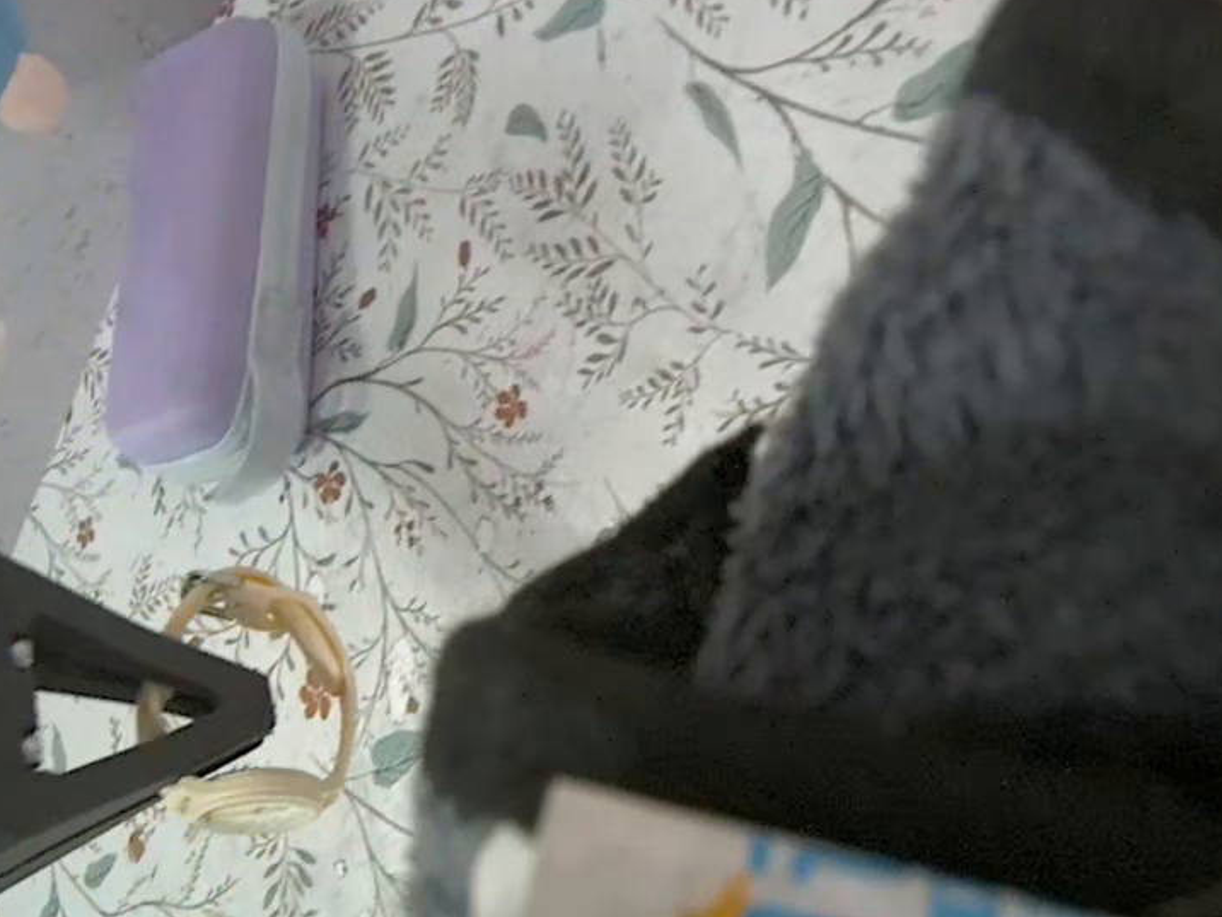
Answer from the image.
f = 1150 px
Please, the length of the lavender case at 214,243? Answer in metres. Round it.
0.18 m, roughly.

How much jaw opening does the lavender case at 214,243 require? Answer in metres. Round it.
It's about 0.07 m across.

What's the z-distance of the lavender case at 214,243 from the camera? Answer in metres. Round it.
0.43 m from the camera.

